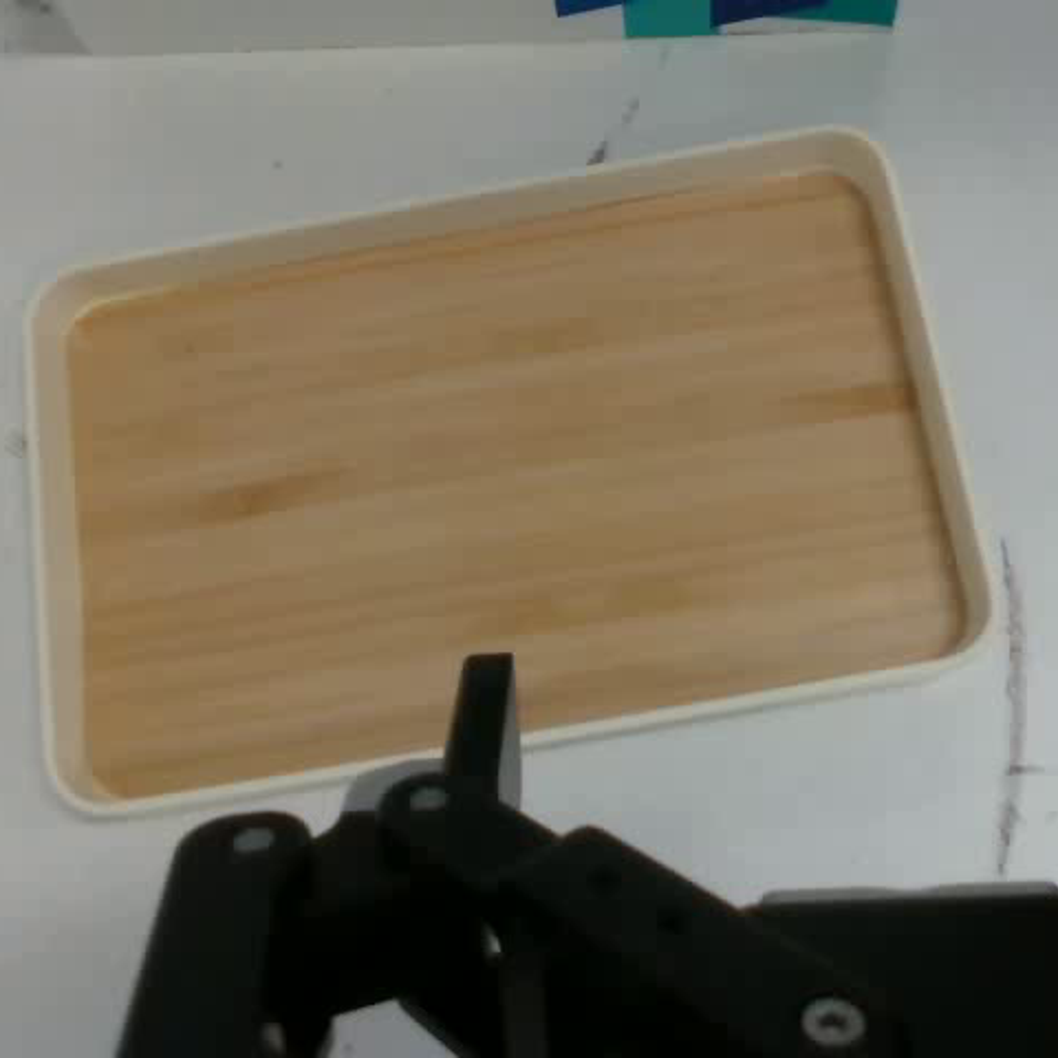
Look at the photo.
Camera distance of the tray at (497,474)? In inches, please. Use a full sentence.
The camera is separated from the tray at (497,474) by 17.5 inches.
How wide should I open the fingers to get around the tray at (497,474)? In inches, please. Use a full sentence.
The real-world width of the tray at (497,474) is close to 7.3 inches.
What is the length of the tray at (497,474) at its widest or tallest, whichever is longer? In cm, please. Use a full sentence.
The span of the tray at (497,474) along its longest direction is 29.8 centimetres.
